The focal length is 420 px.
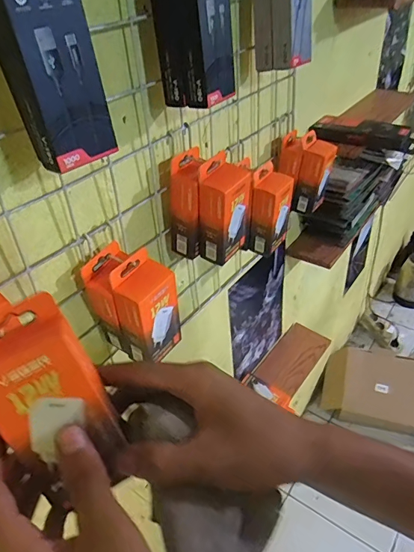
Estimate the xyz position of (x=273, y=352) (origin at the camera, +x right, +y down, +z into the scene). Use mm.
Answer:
(162, 185, 1017)

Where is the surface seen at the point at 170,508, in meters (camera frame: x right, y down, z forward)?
(-0.022, 0.139, 0.251)

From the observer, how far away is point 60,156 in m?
0.288

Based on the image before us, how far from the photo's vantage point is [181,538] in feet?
0.807

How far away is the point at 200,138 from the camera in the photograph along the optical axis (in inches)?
20.95

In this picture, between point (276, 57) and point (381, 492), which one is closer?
point (381, 492)

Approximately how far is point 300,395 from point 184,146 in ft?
3.505

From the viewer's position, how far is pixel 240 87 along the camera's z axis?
572mm

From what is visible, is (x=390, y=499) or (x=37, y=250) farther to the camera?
(x=37, y=250)

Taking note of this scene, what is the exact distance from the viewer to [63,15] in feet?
0.855

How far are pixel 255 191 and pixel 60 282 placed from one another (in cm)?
27.7

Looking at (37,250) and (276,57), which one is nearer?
(37,250)

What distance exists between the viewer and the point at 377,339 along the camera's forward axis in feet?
5.598

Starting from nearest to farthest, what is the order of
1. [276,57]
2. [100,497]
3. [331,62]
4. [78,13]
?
[100,497] < [78,13] < [276,57] < [331,62]

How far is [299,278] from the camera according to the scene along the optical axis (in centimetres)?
139.2

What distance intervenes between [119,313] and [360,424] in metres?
1.248

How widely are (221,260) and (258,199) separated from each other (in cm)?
10.9

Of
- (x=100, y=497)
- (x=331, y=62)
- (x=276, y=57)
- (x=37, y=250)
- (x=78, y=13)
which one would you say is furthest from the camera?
(x=331, y=62)

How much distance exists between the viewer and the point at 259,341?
909 mm

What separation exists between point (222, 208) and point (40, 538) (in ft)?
1.115

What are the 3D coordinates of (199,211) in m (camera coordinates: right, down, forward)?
(-0.009, -0.074, 0.479)

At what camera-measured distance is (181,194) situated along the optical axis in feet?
1.563

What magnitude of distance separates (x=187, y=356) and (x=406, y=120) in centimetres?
112.4
